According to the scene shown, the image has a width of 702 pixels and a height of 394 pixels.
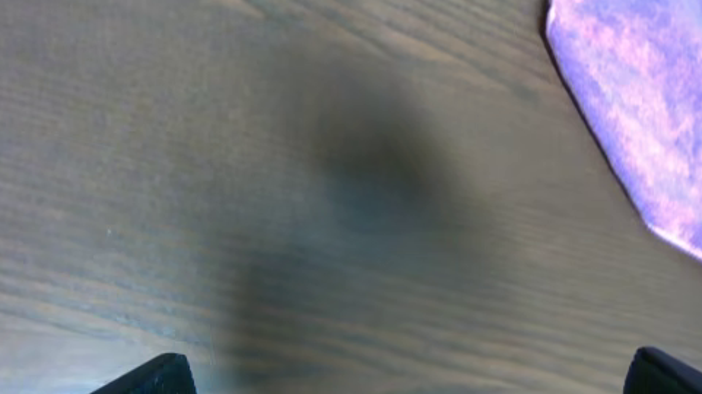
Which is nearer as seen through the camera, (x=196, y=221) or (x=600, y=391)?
(x=196, y=221)

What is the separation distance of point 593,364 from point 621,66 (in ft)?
0.687

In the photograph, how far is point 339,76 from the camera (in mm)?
274

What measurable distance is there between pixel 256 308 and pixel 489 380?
0.126 metres

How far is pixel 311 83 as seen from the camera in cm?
26.9

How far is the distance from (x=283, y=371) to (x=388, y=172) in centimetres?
11.6

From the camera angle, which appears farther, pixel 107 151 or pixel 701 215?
pixel 701 215

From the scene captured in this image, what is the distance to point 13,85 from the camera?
0.761ft

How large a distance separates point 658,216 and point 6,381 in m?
0.361

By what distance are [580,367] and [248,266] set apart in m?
0.191

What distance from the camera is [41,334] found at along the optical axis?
0.673 feet

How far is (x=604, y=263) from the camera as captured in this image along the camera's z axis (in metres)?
0.281

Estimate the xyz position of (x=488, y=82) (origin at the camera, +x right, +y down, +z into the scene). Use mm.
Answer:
(88, -74, 300)

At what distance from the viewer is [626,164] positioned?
30.3cm

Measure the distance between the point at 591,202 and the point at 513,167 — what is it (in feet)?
0.197

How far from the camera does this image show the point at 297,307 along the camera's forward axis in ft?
0.757

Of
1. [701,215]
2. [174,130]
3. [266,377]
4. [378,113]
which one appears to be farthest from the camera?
[701,215]

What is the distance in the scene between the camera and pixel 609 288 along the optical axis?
27.6cm

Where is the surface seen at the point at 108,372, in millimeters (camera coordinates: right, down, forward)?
(-100, 73, 206)

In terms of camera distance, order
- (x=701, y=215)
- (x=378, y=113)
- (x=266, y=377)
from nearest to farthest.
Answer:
(x=266, y=377) < (x=378, y=113) < (x=701, y=215)

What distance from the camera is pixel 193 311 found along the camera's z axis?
0.723 ft

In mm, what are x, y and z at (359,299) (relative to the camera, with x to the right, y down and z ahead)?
(5, 52, 239)

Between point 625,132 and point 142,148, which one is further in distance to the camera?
point 625,132
